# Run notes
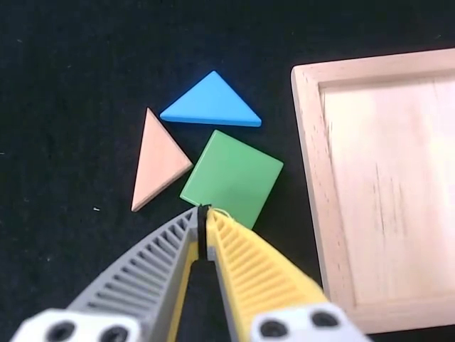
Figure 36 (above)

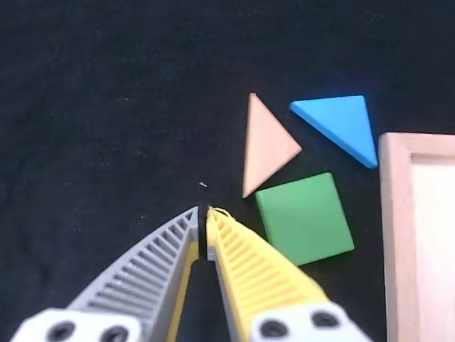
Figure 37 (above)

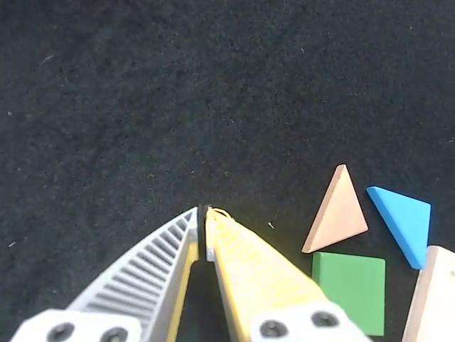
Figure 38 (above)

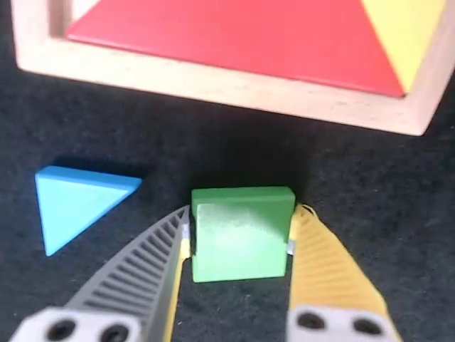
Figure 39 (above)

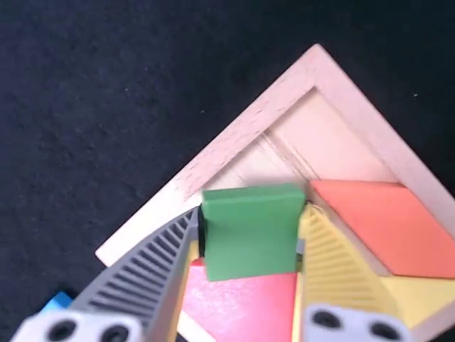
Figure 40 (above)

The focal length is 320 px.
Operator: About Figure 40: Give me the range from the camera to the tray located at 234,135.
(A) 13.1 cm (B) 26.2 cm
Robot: A
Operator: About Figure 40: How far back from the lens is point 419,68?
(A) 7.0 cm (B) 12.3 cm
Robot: B
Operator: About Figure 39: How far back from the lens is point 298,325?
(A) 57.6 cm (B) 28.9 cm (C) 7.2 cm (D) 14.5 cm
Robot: C
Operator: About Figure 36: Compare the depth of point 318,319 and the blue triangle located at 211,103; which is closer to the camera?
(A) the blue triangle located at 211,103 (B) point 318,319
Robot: B
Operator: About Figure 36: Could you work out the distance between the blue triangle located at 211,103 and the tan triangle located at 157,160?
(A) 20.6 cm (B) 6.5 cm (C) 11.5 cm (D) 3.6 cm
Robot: D
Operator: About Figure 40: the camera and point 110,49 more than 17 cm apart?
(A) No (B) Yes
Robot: A
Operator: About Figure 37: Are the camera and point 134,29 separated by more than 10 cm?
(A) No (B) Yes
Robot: B
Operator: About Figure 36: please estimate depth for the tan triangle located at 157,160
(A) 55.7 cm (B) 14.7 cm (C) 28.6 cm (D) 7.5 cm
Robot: B
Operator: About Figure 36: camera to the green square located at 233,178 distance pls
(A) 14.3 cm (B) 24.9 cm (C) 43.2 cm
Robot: A
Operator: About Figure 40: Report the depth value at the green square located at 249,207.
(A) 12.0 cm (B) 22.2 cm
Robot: A
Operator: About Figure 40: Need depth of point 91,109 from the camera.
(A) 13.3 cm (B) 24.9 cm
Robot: A
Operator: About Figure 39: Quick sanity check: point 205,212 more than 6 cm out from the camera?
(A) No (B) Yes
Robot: B
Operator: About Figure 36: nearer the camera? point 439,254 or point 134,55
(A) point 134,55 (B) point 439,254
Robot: B
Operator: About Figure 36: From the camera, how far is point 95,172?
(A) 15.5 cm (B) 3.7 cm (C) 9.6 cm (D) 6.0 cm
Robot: A
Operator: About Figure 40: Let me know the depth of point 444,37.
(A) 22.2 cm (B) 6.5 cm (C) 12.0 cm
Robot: C
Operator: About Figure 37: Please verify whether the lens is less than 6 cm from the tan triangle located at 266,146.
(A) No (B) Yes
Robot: A
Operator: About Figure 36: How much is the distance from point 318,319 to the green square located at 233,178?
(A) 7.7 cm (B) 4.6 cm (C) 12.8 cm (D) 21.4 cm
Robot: A
